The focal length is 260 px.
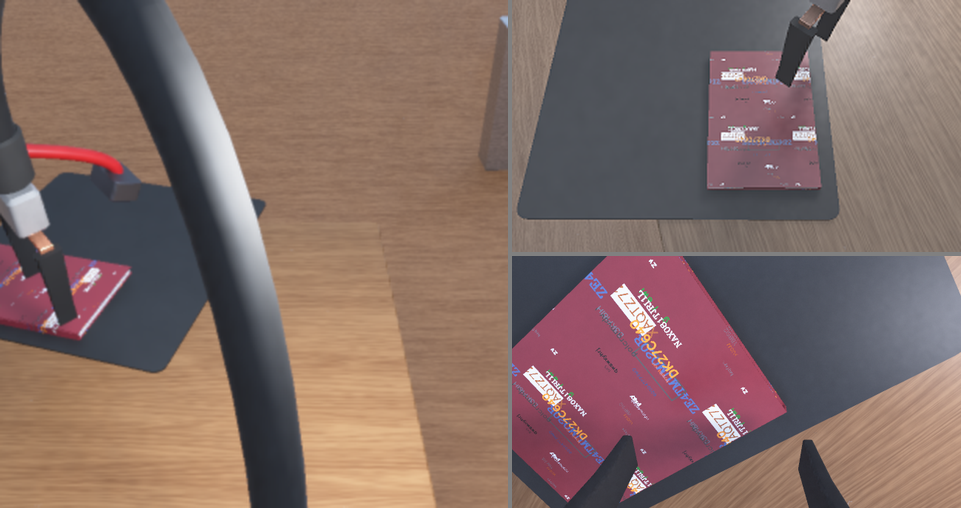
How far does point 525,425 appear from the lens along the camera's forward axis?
0.189 meters

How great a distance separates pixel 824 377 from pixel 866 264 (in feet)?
0.217

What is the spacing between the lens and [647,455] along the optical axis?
0.186 meters

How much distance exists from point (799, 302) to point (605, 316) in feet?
0.379

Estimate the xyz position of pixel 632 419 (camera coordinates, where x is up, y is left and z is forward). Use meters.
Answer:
(-0.026, 0.073, 0.177)

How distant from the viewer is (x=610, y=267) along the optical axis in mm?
143

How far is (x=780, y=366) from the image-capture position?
0.162 m

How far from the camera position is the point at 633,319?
15.2 centimetres

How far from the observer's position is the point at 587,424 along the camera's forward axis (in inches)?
7.19

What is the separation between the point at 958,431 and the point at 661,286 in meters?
0.207

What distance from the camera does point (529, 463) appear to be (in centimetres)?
20.2

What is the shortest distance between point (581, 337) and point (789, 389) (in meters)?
0.136

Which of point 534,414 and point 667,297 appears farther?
point 534,414

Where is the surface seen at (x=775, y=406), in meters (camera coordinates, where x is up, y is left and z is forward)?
(-0.015, -0.024, 0.162)

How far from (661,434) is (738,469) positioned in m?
0.065

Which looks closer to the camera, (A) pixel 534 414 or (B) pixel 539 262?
(B) pixel 539 262

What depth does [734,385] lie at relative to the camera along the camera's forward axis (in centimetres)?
16.0

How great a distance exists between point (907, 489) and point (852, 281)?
0.153 metres

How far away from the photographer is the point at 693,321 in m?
0.148

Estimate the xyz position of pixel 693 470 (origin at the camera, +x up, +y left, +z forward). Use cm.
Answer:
(-6.9, 3.3, 19.9)
